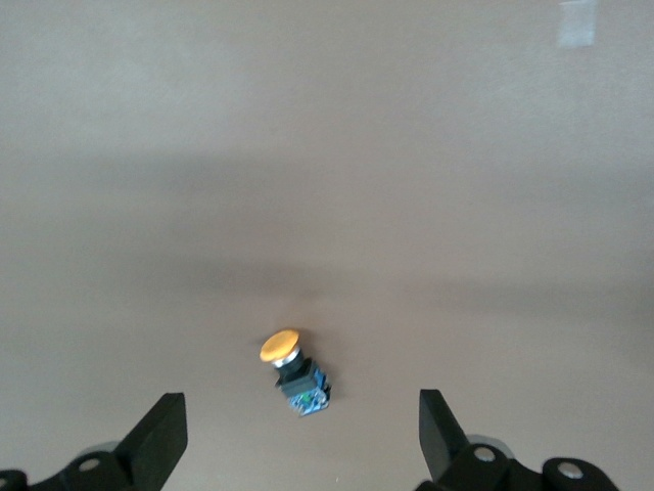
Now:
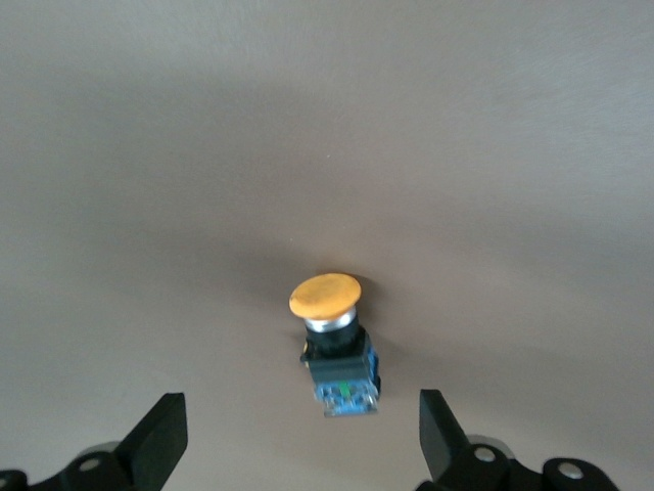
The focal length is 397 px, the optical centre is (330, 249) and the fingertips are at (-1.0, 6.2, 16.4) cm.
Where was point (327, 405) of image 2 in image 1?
[298, 410]
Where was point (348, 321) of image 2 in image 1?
[295, 355]
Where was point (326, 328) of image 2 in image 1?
[283, 363]
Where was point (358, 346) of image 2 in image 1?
[306, 369]
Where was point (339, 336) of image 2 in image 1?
[292, 365]
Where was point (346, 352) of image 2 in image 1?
[299, 374]
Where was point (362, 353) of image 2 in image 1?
[309, 373]
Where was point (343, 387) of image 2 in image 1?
[305, 396]
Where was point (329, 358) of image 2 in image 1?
[291, 380]
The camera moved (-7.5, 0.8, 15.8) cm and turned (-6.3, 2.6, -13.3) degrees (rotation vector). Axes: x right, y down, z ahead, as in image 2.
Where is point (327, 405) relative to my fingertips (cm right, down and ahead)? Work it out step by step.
Same point in image 1: (298, 410)
Lens distortion: small
With the camera's turn undone = (298, 410) rotated by (6.3, -2.6, 13.3) degrees = (251, 349)
Disparity in x = 251 - 327 = -76 px
Pixels from centre = 251 - 330 = -79 px
Depth = (focal length * move right - pixels from centre * move ahead) / disparity = (397 * (-7.5) - (-79) * 15.8) / (-76) = (-2977.5 - (-1248.2)) / (-76) = -1729.3 / (-76) = 22.8 cm
Right of the camera = (x - centre x) * depth / focal length = (327 - 330) * 22.8 / 397 = -0.2 cm
Down from the camera = (y - centre y) * depth / focal length = (405 - 249) * 22.8 / 397 = 9.0 cm
From the fingertips = (right, down, depth) - fingertips = (-0.2, 9.0, 22.8) - (-1.0, 6.2, 16.4) = (0.8, 2.8, 6.4) cm
Would closing now pinch that exact spot? no
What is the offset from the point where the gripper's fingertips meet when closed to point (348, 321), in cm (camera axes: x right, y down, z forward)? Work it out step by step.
Same point in image 1: (295, 355)
Lens distortion: small
With the camera's turn undone = (295, 355) rotated by (6.3, -2.6, 13.3) degrees = (260, 298)
Disparity in x = 260 - 348 = -88 px
Pixels from centre = 260 - 330 = -70 px
Depth = (focal length * move right - pixels from centre * move ahead) / disparity = (397 * (-7.5) - (-70) * 15.8) / (-88) = (-2977.5 - (-1106)) / (-88) = -1871.5 / (-88) = 21.3 cm
Right of the camera = (x - centre x) * depth / focal length = (348 - 330) * 21.3 / 397 = 1.0 cm
Down from the camera = (y - centre y) * depth / focal length = (321 - 249) * 21.3 / 397 = 3.9 cm
From the fingertips = (right, down, depth) - fingertips = (1.0, 3.9, 21.3) - (-1.0, 6.2, 16.4) = (2.0, -2.3, 4.9) cm
Would closing now pinch that exact spot? no
